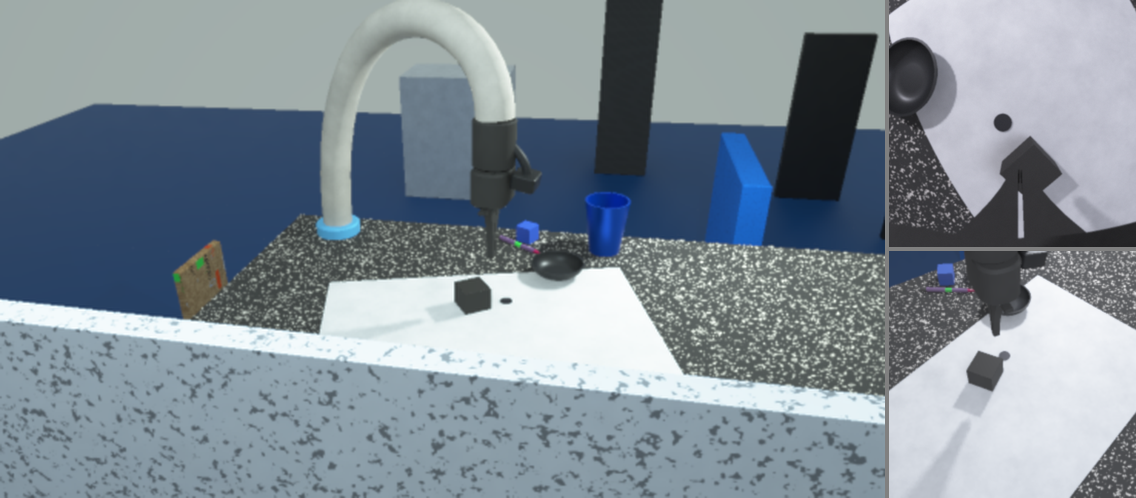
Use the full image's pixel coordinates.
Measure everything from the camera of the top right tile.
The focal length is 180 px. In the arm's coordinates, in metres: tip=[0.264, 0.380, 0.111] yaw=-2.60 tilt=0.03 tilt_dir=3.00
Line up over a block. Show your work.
Block: pixel (1035, 163)
Where the gripper would land: (1017, 139)
Offset right in the picture ≈ 0.018 m
Offset up in the picture ≈ -0.015 m
Picture right, in the arm's axes = (cos(yaw), sin(yaw)) = (cos(-2.60), sin(-2.60)) = (-0.857, -0.516)
Picture up, in the arm's axes = (-sin(yaw), cos(yaw)) = (0.516, -0.857)
Move = offset right × picture right + offset up × picture up = 0.018 × (-0.857, -0.516) + (-0.015) × (0.516, -0.857) = (-0.023, 0.004) m
Target = tip + move = (0.264, 0.380) + (-0.023, 0.004) = (0.241, 0.384) m
Length of the move = √((-0.023)² + 0.004²) = 0.023 m
Lined up already (within 0.02 m)? 0.023 ≥ 0.02, so no
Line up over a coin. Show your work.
Coin: pixel (1003, 122)
Where the gripper would land: (1017, 139)
Offset right in the picture ≈ -0.017 m
Offset up in the picture ≈ 0.022 m
Picture right, in the arm's axes = (cos(yaw), sin(yaw)) = (cos(-2.60), sin(-2.60)) = (-0.857, -0.516)
Picture up, in the arm's axes = (-sin(yaw), cos(yaw)) = (0.516, -0.857)
Move = offset right × picture right + offset up × picture up = -0.017 × (-0.857, -0.516) + 0.022 × (0.516, -0.857) = (0.026, -0.010) m
Target = tip + move = (0.264, 0.380) + (0.026, -0.010) = (0.290, 0.370) m
Length of the move = √(0.026² + (-0.010)²) = 0.028 m
Lined up already (within 0.02 m)? 0.028 ≥ 0.02, so no
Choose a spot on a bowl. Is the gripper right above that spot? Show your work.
Bowl: pixel (906, 76)
Where the gripper would land: (1017, 139)
Offset right in the picture ≈ -0.144 m
Offset up in the picture ≈ 0.086 m
Picture right, in the arm's axes = (cos(yaw), sin(yaw)) = (cos(-2.60), sin(-2.60)) = (-0.857, -0.516)
Picture up, in the arm's axes = (-sin(yaw), cos(yaw)) = (0.516, -0.857)
Move = offset right × picture right + offset up × picture up = -0.144 × (-0.857, -0.516) + 0.086 × (0.516, -0.857) = (0.168, 0.001) m
Target = tip + move = (0.264, 0.380) + (0.168, 0.001) = (0.432, 0.381) m
Length of the move = √(0.168² + 0.001²) = 0.168 m
Lined up (within 0.02 m)? 0.168 ≥ 0.02, so no
